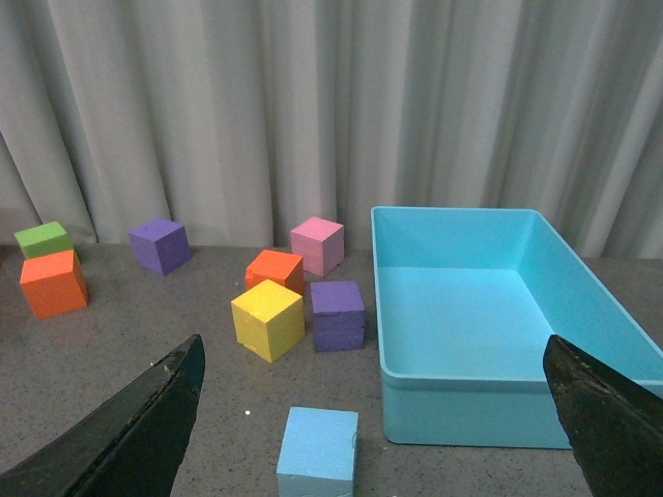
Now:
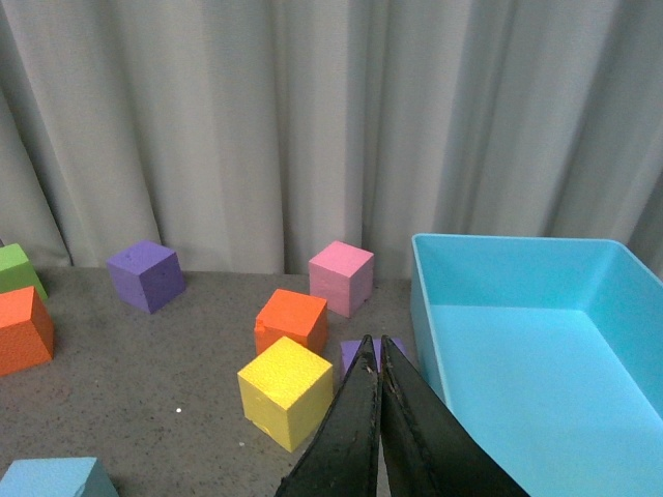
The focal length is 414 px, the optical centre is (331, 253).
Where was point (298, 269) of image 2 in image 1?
[285, 243]
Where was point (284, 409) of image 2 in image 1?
[264, 323]
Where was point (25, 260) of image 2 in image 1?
[63, 232]
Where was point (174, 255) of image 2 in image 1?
[182, 228]
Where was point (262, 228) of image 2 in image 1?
[254, 207]
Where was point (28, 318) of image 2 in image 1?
[70, 270]
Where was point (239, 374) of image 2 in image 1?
[232, 303]
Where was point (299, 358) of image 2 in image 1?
[278, 292]
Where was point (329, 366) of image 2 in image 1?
[300, 297]
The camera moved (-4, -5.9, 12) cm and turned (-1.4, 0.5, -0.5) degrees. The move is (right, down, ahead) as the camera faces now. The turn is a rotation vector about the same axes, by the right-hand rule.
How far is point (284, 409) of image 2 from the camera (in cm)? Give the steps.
Same point in image 1: (264, 323)
Lens distortion: small
Without the rotation = (264, 323) rotated by (1.4, -0.5, 0.5) degrees = (260, 312)
Shift in y = 312 - 409 = -97 px
Pixels from centre = 312 - 253 = 59 px
Depth = (focal length · move down - pixels from centre · move ahead) / shift = (414 · (-5.9) - 59 · 12) / (-97) = (-2442.6 - 708) / (-97) = -3150.6 / (-97) = 32.5 cm
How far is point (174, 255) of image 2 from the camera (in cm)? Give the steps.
Same point in image 1: (182, 228)
Lens distortion: small
Without the rotation = (182, 228) rotated by (1.4, -0.5, 0.5) degrees = (178, 216)
Shift in y = 216 - 255 = -39 px
Pixels from centre = 216 - 253 = -37 px
Depth = (focal length · move down - pixels from centre · move ahead) / shift = (414 · (-5.9) - (-37) · 12) / (-39) = (-2442.6 - (-444)) / (-39) = -1998.6 / (-39) = 51.2 cm
